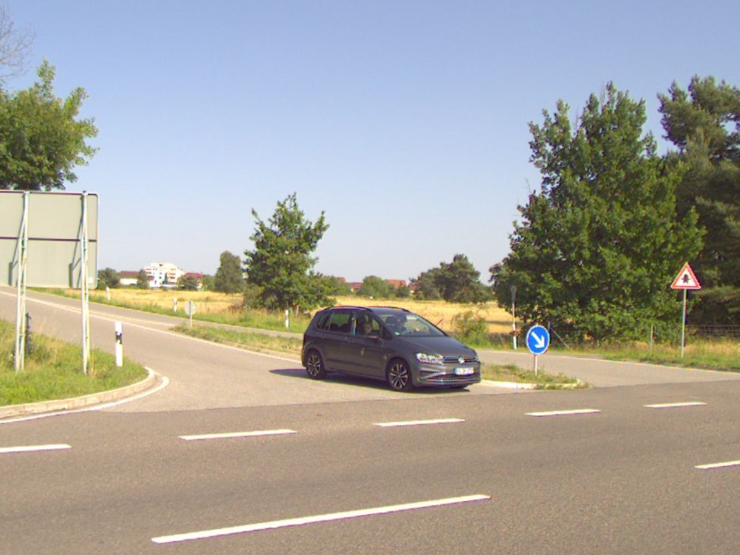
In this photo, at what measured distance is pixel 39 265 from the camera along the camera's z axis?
14.6 metres

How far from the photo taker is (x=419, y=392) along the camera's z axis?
48.3 feet

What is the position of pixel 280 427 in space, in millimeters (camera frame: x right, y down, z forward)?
(-1141, 1815, 10023)

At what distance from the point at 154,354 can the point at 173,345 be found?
9.88 ft

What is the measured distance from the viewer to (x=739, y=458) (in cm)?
896

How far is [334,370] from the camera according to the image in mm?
18162

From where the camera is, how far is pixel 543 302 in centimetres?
3697

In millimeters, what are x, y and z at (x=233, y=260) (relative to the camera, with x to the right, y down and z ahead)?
(-8484, -1000, 48868)

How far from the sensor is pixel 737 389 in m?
17.3

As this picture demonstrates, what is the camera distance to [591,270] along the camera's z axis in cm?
3654

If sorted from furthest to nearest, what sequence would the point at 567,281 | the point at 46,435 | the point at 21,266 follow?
the point at 567,281
the point at 21,266
the point at 46,435

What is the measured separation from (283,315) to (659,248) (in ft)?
56.5

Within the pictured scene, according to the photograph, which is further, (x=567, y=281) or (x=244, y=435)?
(x=567, y=281)

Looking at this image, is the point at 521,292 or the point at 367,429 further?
the point at 521,292

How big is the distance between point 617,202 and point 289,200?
707 inches

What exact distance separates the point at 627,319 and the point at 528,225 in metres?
5.78

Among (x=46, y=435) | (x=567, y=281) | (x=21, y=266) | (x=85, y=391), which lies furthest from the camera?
(x=567, y=281)

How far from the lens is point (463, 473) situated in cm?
767

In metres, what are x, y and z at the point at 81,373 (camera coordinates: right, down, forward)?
(-5.13, 1.63, 13.61)

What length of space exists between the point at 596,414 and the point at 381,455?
5.23 metres

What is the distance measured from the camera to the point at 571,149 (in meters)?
37.1

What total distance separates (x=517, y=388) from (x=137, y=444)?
925cm

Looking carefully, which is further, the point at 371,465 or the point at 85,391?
the point at 85,391
